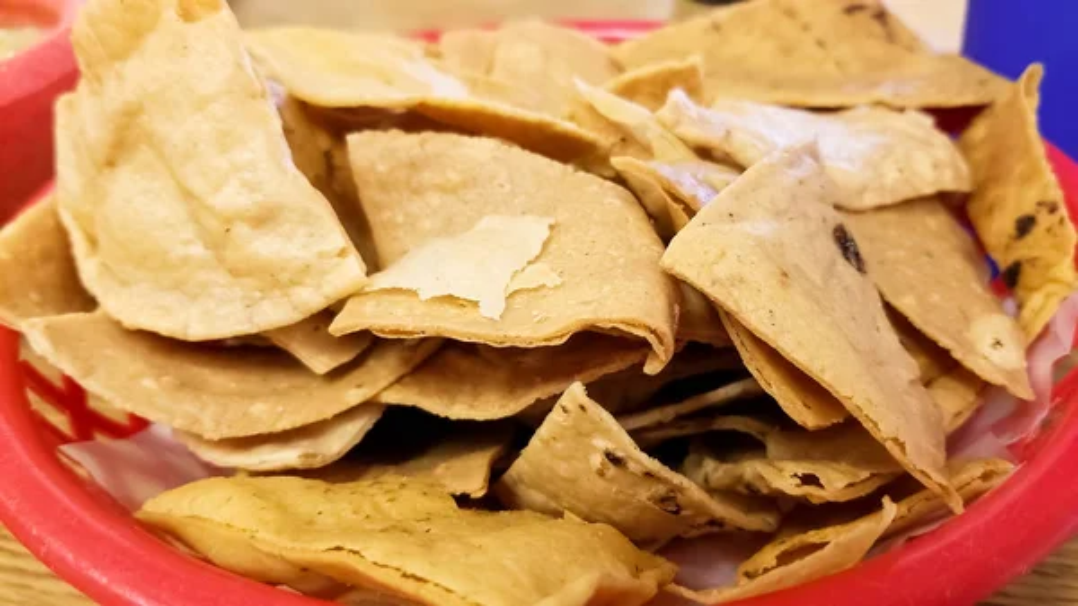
Q: What is the distance between the camera and the tortilla chip at (x=212, y=378)?
A: about 12.7 inches
